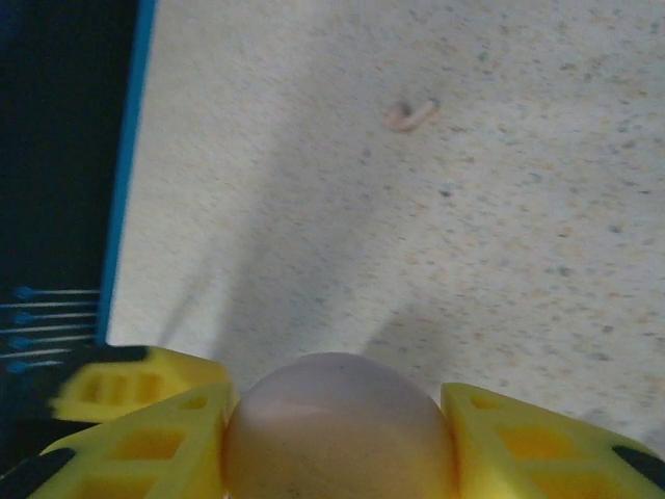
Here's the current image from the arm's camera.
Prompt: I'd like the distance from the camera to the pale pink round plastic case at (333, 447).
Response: Roughly 2.8 in.

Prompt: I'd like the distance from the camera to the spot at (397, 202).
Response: Roughly 9.7 in.

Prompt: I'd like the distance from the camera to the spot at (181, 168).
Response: Roughly 17.3 in.

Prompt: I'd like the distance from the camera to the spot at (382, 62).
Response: Roughly 10.1 in.

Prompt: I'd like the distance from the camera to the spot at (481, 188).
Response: Roughly 8.3 in.

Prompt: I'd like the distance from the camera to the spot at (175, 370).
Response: Roughly 5.6 in.

